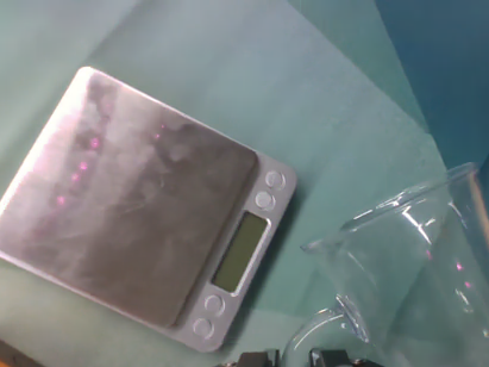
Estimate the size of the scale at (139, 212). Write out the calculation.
Real size ~ 12.5 cm
Opposite edges: (28, 153), (256, 267)
Size in the image = sqrt((256 - 28)**2 + (267 - 153)**2) = 255 px
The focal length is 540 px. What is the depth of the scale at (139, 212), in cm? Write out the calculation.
Distance from the camera = focal length * real size / size in the image = 540 * 12.5 / 255 = 26.5 cm
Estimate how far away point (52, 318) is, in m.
0.27
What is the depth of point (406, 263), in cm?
27.6
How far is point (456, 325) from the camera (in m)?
0.27
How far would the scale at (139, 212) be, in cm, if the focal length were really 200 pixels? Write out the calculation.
Distance from the camera = focal length * real size / size in the image = 200 * 12.5 / 255 = 9.8 cm
